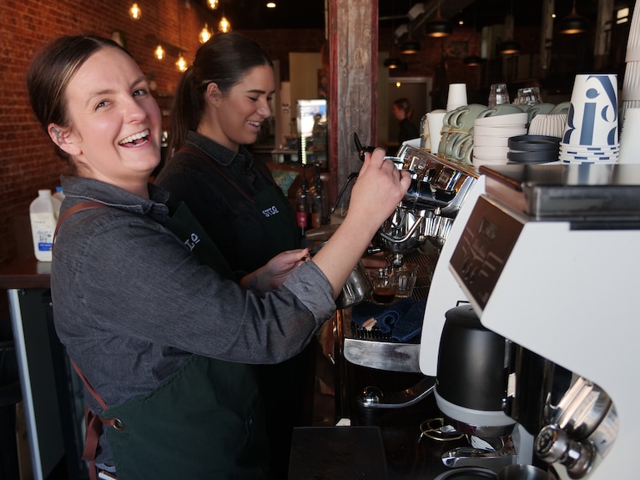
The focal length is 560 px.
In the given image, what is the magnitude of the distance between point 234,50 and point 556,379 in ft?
4.46

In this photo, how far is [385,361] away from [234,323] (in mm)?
466

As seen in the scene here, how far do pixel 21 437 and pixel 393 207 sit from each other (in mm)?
1897

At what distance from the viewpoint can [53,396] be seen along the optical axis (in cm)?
222

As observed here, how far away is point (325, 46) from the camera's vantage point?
215 inches

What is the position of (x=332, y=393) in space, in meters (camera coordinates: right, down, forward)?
(0.03, 0.35, 1.30)

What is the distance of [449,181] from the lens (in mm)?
1261

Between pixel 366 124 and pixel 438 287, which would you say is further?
pixel 366 124

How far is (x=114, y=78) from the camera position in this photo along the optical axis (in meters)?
1.00

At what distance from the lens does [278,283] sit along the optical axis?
1.38m

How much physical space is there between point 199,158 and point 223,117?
18 cm

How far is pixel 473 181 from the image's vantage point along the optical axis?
3.80ft

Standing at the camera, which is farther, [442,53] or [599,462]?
[442,53]

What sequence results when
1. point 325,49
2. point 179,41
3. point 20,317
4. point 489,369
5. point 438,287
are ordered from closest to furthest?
point 489,369, point 438,287, point 20,317, point 325,49, point 179,41

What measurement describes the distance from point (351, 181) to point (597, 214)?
216cm

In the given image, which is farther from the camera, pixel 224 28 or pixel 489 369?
pixel 224 28

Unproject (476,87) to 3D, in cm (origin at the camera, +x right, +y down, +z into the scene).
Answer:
(367, -357, 1313)

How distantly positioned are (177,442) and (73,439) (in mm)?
1350

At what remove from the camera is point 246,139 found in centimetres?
180

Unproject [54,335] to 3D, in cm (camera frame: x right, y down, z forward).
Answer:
(-95, 34, 202)

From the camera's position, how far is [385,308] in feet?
4.45

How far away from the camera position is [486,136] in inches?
48.8

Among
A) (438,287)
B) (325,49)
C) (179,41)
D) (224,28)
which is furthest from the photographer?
(179,41)
